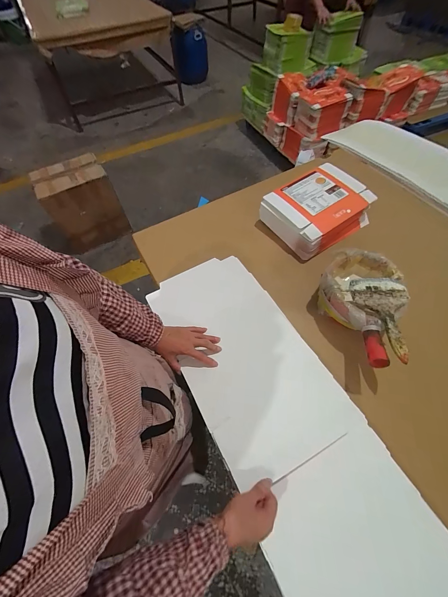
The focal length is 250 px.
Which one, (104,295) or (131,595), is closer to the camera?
(131,595)

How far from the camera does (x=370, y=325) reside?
544mm

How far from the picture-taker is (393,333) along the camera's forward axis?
52.0 cm

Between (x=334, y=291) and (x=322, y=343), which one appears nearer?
(x=334, y=291)

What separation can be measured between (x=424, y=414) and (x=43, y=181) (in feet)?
6.91

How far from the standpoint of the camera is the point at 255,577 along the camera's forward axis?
0.95 m

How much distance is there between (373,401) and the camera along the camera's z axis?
2.011ft

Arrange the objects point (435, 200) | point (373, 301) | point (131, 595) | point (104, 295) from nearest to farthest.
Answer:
1. point (131, 595)
2. point (104, 295)
3. point (373, 301)
4. point (435, 200)

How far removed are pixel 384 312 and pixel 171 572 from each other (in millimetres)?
576

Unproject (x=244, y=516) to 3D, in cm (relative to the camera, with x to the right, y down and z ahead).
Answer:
(3.1, 33.2, 37.3)

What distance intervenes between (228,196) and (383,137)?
34.27 inches

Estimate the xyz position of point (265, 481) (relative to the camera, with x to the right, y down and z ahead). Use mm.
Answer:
(72, 316, 425)

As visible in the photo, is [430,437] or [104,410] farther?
[430,437]

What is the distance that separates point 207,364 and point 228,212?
54.6cm

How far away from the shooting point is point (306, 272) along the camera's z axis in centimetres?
75.2

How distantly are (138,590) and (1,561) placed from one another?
0.802 feet

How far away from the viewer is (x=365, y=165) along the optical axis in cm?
100.1

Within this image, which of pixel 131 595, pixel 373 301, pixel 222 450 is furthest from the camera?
pixel 373 301

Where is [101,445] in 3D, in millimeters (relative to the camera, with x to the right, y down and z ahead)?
(-101, 122, 204)

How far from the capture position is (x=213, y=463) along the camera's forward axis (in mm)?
1134

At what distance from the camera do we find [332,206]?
0.76m

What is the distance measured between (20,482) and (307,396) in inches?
20.62

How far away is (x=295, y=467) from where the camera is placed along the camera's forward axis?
45.7 cm
